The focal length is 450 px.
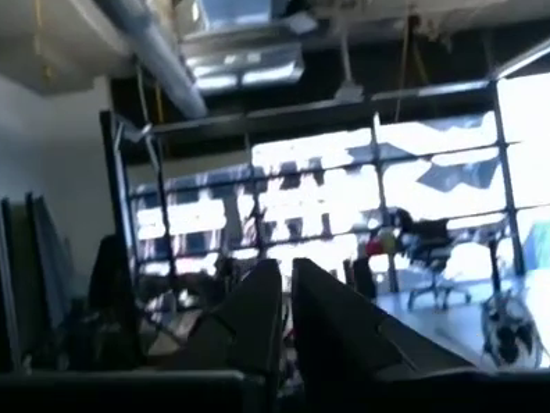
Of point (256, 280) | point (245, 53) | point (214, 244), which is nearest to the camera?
point (256, 280)

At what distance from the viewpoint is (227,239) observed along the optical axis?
14.706ft

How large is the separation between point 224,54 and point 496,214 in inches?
119.16

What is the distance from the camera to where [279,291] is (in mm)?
87

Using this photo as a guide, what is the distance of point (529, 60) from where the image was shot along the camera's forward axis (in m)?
4.267

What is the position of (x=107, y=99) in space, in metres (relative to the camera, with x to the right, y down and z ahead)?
(-1.581, -1.008, 4.173)

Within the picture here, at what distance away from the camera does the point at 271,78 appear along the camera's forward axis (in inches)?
161.95

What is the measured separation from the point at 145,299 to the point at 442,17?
11.821 ft

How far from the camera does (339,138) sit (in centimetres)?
451.2

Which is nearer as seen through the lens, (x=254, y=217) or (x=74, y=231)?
(x=74, y=231)

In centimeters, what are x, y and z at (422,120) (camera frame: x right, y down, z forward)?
(145.2, -85.0, 453.0)

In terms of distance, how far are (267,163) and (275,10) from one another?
5.618 ft

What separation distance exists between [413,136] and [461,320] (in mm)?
1780

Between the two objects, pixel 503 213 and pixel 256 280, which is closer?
pixel 256 280

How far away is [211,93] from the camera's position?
4466mm

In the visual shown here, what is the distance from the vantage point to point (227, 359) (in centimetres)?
6.0

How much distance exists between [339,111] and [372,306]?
4565 mm

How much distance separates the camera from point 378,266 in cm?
450.7

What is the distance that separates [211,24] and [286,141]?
64.82 inches

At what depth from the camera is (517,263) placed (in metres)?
4.521

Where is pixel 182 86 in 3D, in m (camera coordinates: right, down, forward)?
(-0.654, -0.842, 3.154)

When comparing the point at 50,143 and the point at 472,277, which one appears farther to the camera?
the point at 472,277

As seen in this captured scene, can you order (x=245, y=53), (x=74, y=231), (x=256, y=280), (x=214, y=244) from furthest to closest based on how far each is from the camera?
(x=214, y=244) → (x=74, y=231) → (x=245, y=53) → (x=256, y=280)
